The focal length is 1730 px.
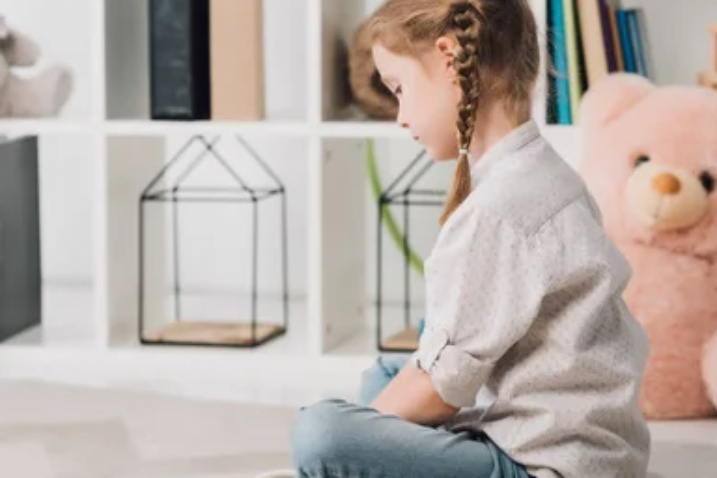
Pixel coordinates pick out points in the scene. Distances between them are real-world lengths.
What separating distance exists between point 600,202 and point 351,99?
47 cm

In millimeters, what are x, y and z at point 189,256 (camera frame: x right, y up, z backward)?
(-311, -33, -3181)

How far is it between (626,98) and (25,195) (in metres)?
0.95

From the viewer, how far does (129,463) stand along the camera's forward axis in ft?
6.38

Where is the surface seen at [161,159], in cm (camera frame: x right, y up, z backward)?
(-32, 13, -279)

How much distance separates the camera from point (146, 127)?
2490mm

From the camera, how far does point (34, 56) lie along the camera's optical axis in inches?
104

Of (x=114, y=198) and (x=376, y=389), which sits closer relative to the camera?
(x=376, y=389)

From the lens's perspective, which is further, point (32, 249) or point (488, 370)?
point (32, 249)

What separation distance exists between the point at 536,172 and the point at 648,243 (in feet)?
2.41

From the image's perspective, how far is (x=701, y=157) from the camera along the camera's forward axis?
2.23 meters

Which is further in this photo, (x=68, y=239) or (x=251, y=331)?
(x=68, y=239)

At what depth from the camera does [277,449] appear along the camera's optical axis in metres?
2.02

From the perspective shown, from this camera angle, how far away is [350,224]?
2.66m

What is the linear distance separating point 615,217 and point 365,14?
0.70m

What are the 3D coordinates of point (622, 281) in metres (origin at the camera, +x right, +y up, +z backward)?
(0.24, -0.04, -1.59)

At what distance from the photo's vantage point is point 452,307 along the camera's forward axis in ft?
5.01

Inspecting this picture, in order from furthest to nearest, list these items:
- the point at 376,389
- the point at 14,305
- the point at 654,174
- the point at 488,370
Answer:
1. the point at 14,305
2. the point at 654,174
3. the point at 376,389
4. the point at 488,370

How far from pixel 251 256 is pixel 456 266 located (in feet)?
5.41

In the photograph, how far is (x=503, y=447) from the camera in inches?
62.1

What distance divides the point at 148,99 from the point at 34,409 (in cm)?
64

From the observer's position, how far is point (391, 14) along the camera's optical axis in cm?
161

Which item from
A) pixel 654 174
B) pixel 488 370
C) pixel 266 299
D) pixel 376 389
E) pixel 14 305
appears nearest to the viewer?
pixel 488 370
